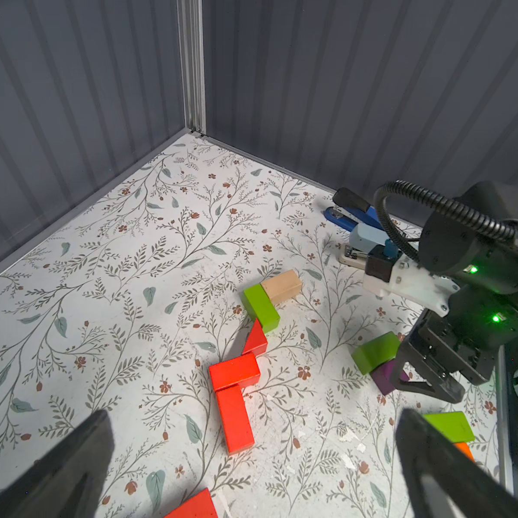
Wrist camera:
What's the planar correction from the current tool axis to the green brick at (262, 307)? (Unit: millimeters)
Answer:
Aligning the claw with the green brick at (262, 307) in the tool frame takes 14 millimeters right and 156 millimeters down.
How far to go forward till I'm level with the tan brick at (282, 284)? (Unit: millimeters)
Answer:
The approach-axis offset between the TCP and the tan brick at (282, 284) is 313 millimeters.
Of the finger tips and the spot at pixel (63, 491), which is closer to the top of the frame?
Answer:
The finger tips are closer to the top edge than the spot at pixel (63, 491).
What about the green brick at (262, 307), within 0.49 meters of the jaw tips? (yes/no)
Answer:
Yes
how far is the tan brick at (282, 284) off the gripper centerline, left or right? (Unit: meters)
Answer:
To line the gripper up with the tan brick at (282, 284), it needs to move 0.045 meters right.
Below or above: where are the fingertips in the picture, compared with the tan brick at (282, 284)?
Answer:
In the picture, the fingertips are below the tan brick at (282, 284).
